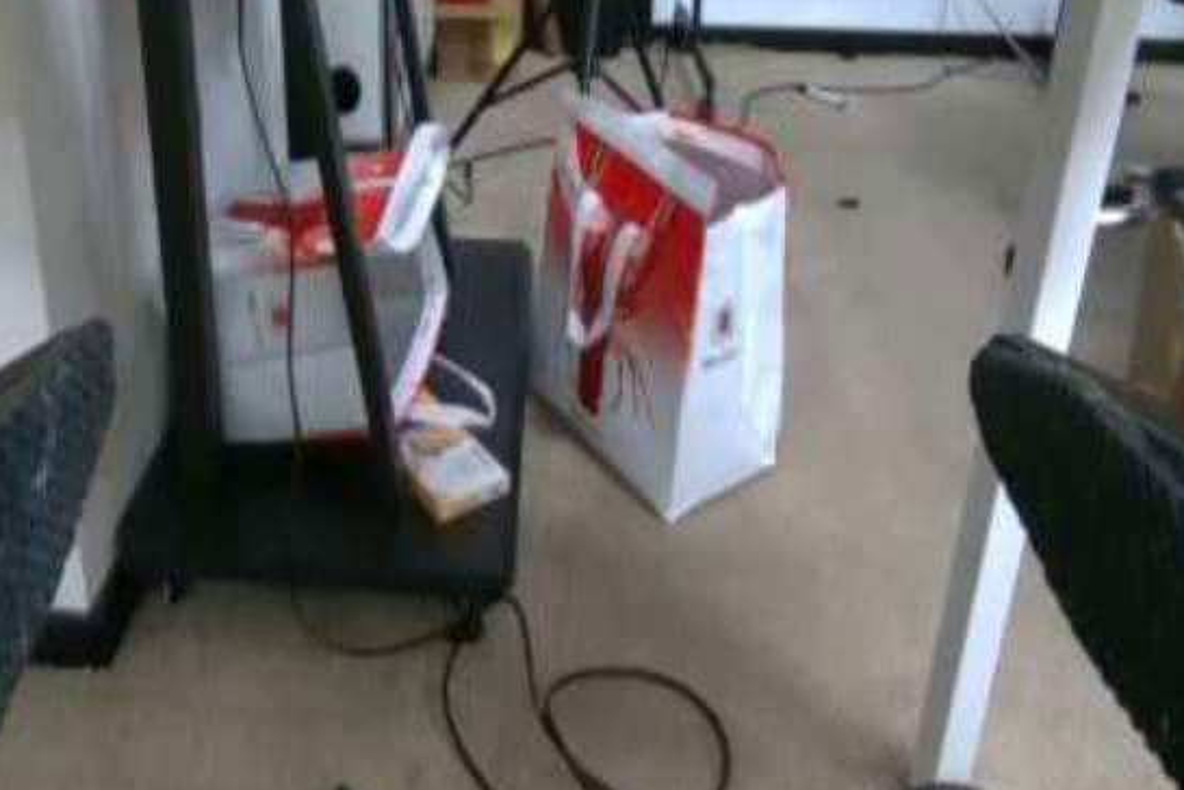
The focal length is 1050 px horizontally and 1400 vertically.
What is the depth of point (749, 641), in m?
1.08
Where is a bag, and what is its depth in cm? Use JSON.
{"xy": [660, 283], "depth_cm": 116.7}
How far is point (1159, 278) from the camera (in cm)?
131.7
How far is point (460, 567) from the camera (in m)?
1.05
